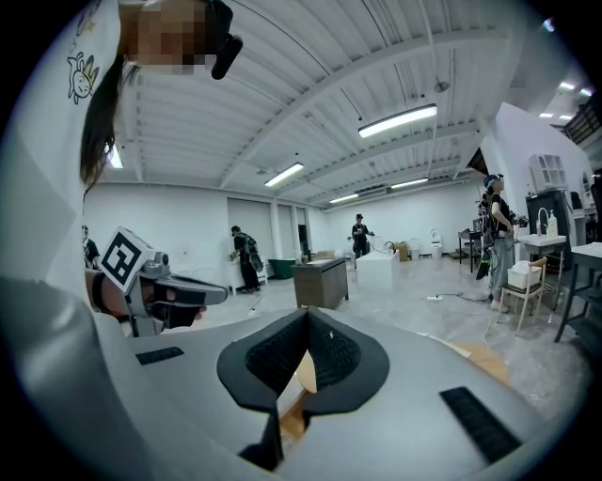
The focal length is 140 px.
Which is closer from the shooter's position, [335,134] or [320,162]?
[335,134]

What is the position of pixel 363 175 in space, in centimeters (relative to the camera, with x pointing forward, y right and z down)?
(398.3, 168.1, -198.9)

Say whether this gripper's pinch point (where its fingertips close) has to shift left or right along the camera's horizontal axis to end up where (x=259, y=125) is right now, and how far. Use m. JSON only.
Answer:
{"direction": "left", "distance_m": 0.785}

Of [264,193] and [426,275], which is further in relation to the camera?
[264,193]

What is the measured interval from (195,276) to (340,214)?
5.523 metres

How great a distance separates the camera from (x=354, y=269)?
14.396 ft

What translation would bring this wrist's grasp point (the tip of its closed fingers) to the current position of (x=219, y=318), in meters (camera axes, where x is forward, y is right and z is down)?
(1.789, -1.430, 1.226)

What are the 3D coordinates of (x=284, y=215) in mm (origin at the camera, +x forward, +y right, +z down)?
(5373, -930, -936)

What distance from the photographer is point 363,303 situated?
203.6cm

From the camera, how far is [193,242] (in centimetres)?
282.6

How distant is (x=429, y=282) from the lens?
222.3 cm

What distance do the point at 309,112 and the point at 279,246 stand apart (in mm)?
4009

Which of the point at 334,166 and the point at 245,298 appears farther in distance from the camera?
the point at 334,166

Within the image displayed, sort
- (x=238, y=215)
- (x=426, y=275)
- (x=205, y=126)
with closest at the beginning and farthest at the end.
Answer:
(x=205, y=126) < (x=426, y=275) < (x=238, y=215)

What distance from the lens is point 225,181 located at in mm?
3084

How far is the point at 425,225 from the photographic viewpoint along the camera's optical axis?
13.525 feet

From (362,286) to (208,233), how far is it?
386.5cm

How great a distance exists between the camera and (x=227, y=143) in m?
2.075

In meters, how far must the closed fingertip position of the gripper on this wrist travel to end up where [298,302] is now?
1.970

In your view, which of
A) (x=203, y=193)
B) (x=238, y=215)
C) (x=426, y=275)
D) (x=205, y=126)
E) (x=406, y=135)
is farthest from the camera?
(x=238, y=215)

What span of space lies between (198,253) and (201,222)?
30.97 inches

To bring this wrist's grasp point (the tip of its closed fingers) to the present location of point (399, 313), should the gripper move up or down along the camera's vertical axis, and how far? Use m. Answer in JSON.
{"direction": "down", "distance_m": 0.914}

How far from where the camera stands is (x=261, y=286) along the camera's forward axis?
3734mm

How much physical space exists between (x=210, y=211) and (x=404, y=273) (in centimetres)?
523.0

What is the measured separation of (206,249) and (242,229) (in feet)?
4.039

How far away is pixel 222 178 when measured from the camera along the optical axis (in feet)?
10.501

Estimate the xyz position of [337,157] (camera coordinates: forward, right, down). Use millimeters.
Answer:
(2987, 659, -1915)
